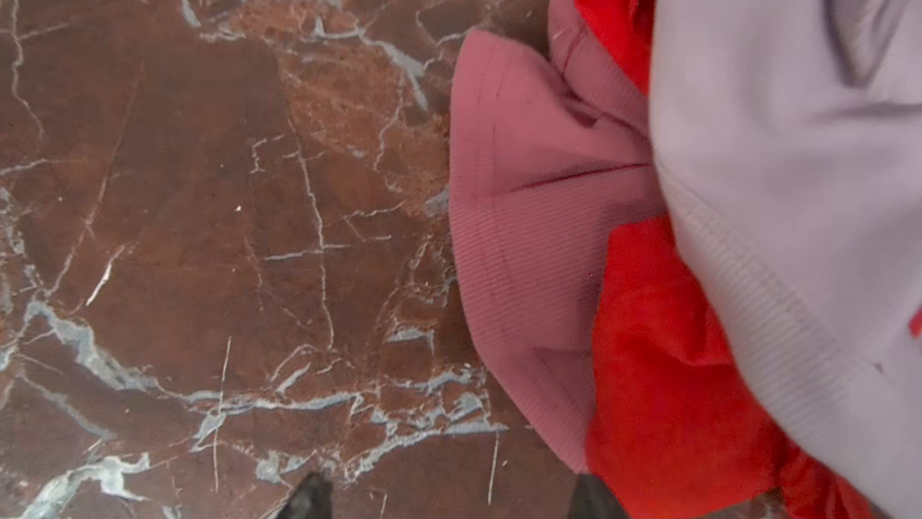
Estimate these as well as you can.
**Question:** Which way is the red cloth seen at x=687, y=445 from the gripper, left or right?
**Answer:** Right, judging by the image.

**Question:** From the tips of the fingers, how far forward along the approach axis is the red cloth seen at x=687, y=445?
**Answer:** Around 3.8 centimetres to go.

**Question:** Within 3 centimetres, is the end effector aimed at the pale lilac-pink cloth seen at x=548, y=125? Write 1 for yes and 0 for no.
**Answer:** 0

